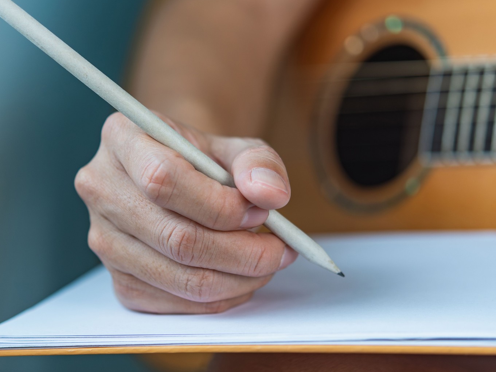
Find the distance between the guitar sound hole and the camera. Its depth is about 529 mm.
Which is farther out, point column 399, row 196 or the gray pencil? My answer is point column 399, row 196.
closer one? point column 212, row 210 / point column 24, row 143 Point column 212, row 210, by the look of it.
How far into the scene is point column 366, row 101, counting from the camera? Depth: 537 mm.
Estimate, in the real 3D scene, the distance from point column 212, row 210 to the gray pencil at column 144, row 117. Approximately 42 mm.
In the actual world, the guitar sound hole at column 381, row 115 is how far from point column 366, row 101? My estimate is 16 mm.
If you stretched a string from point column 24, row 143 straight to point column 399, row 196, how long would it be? Estimated: 245 mm.
